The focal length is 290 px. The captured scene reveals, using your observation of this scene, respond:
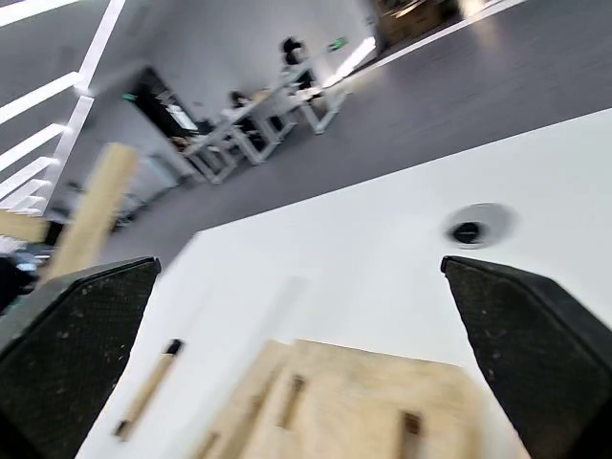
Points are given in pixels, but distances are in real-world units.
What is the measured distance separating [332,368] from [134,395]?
0.340 metres

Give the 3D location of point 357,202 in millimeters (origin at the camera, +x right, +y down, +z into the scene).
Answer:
(81, -68, 437)

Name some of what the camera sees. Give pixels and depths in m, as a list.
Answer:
- loose crossbar [148, 387]: 0.386 m

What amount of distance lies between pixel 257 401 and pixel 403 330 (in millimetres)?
137

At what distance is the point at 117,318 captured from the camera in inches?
2.97

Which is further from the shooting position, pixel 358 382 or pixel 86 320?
pixel 358 382

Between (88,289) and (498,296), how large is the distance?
9.6 cm

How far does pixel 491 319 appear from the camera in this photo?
7.3cm

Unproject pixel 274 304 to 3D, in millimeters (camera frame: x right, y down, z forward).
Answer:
(-37, 74, 373)

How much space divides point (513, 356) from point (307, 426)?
170 millimetres

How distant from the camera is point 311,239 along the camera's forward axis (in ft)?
1.436

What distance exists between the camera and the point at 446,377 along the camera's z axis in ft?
0.558

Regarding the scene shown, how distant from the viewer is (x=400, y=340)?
23.3cm

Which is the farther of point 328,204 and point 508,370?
point 328,204

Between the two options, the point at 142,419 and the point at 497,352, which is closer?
the point at 497,352

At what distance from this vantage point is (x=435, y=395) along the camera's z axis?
16.7 cm

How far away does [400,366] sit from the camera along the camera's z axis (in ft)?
0.620

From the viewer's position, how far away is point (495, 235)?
0.840ft
